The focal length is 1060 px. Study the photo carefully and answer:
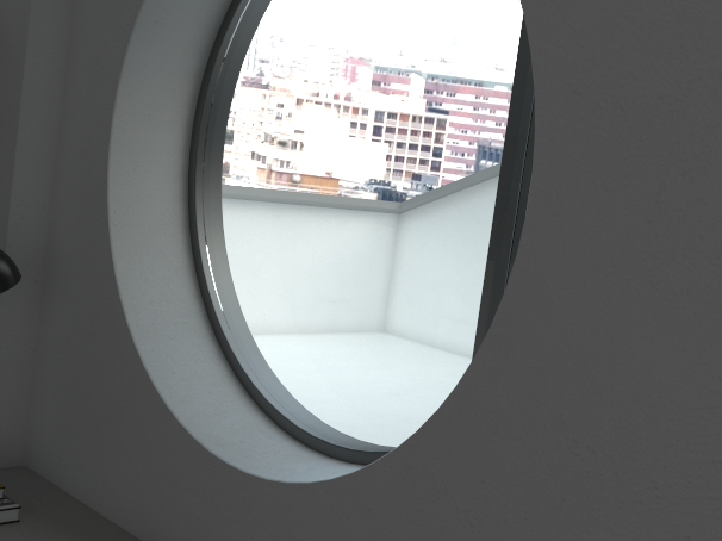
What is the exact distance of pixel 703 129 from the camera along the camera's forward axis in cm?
164

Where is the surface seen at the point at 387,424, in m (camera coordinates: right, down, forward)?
(0.52, 2.97, 20.37)

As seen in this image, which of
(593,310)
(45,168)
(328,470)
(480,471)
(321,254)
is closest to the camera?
(593,310)

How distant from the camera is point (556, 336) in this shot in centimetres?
184

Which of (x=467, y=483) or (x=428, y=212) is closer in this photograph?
(x=467, y=483)

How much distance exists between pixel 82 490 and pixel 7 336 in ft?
1.68

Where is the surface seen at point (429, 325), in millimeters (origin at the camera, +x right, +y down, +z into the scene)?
(1452, 1170, 22281)

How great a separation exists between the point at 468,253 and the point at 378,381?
3.42 m

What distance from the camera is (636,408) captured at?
172cm

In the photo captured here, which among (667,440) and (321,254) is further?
(321,254)

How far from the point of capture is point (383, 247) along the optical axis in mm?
22381

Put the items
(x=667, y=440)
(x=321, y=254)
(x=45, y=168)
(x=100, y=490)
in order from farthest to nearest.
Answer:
1. (x=321, y=254)
2. (x=45, y=168)
3. (x=100, y=490)
4. (x=667, y=440)

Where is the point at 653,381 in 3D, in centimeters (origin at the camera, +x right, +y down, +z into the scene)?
(48, 18, 169)

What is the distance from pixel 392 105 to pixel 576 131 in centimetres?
3014

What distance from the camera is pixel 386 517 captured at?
2.13 meters

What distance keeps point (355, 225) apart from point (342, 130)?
32.1 feet

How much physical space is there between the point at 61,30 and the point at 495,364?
5.96ft

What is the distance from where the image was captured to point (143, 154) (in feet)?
9.90

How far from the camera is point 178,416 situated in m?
2.68

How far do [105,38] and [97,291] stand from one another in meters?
0.70

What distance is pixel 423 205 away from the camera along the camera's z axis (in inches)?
881

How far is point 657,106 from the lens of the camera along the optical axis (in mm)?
1701
